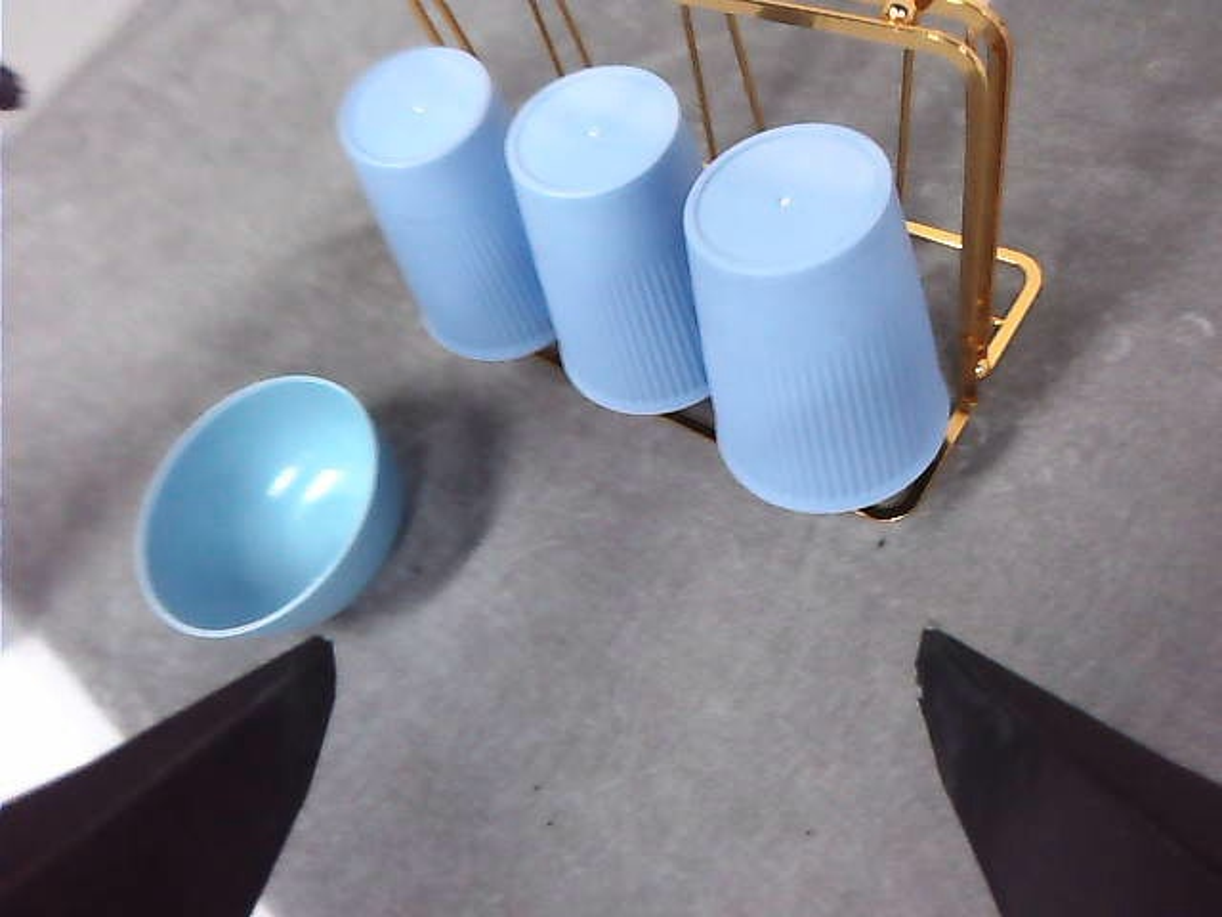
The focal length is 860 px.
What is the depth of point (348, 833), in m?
0.35
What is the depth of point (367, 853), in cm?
34.8
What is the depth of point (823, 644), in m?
0.32
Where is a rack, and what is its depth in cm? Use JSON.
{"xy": [944, 37], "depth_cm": 20.4}
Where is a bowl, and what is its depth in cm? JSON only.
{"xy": [273, 501], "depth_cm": 42.2}
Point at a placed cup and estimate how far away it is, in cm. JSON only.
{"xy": [600, 151], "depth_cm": 26.3}
